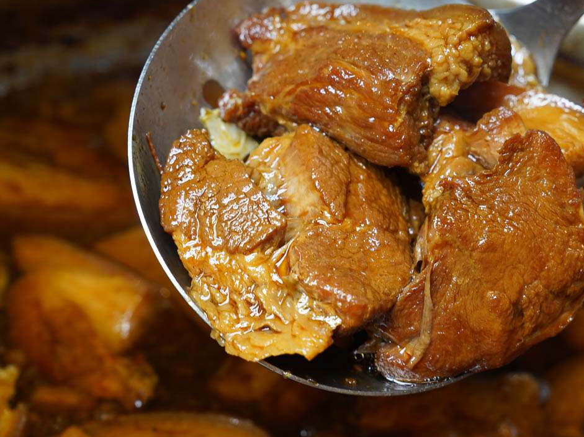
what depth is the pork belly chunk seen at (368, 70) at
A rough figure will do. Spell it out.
Two hundred twenty-five millimetres.
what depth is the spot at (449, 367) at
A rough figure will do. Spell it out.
Two hundred nineteen millimetres.
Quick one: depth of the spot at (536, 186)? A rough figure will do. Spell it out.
Two hundred twenty-six millimetres.
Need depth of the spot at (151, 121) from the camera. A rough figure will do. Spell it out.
Two hundred forty millimetres.
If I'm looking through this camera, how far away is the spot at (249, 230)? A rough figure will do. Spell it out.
Two hundred eighteen millimetres.
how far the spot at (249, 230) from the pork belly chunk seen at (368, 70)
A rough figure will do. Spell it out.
Forty-six millimetres.
